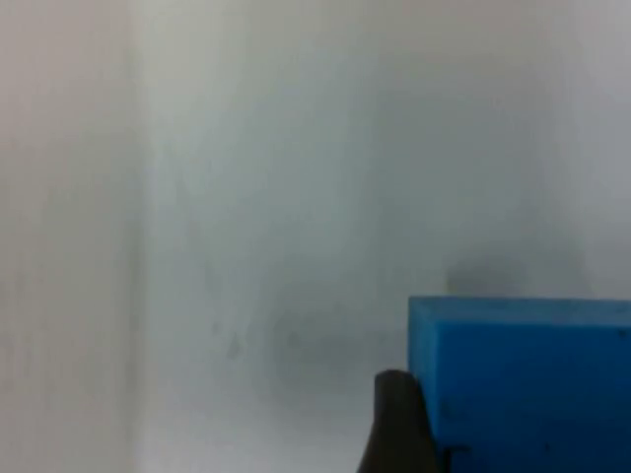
Question: Is the distance from the camera to pixel (476, 244) smaller than the distance from the camera to the blue block at (531, 383)? Write 1 for yes and 0 for no.
Answer: 0

Question: Is the distance from the camera to pixel (576, 377) smaller than the distance from the camera to pixel (399, 135)? Write 1 for yes and 0 for no.
Answer: 1

Question: what is distance of pixel (333, 294) to the camera
Roughly is fine. Write numbers in words.
Answer: seventeen centimetres

